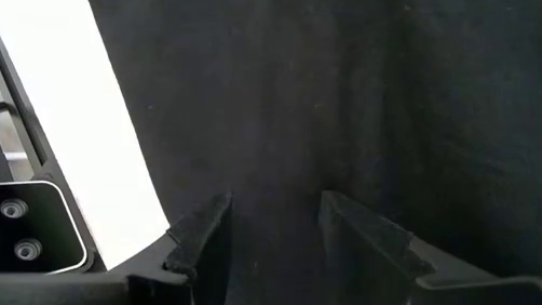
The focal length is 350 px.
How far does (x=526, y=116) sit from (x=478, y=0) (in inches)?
1.40

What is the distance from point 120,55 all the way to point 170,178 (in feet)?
0.198

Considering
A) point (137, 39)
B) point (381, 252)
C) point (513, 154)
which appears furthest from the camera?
point (137, 39)

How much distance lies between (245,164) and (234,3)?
61mm

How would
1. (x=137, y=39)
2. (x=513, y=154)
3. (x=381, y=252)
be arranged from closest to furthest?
1. (x=381, y=252)
2. (x=513, y=154)
3. (x=137, y=39)

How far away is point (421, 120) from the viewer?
0.109m

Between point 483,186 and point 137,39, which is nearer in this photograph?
point 483,186

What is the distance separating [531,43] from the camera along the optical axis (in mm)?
100

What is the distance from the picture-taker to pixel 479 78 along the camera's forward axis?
10.4cm

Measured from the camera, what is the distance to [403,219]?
11.1cm

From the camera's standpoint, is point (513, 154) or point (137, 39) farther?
point (137, 39)

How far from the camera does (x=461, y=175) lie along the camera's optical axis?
0.346 feet

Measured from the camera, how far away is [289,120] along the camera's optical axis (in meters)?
0.123

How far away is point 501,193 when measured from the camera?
0.335 feet

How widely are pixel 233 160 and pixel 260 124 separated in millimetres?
17

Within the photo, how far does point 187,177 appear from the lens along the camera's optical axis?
0.136 metres

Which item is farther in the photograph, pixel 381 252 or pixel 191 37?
pixel 191 37

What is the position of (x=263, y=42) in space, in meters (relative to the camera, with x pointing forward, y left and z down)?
(0.127, 0.003, -0.040)

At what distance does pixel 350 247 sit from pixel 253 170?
0.052 m

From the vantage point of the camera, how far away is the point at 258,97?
0.127 meters

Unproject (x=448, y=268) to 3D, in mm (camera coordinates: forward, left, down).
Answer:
(64, -31, 20)

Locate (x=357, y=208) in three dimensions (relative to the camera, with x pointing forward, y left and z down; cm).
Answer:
(9.1, -2.2, 1.4)

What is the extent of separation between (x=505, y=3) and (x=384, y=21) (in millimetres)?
32
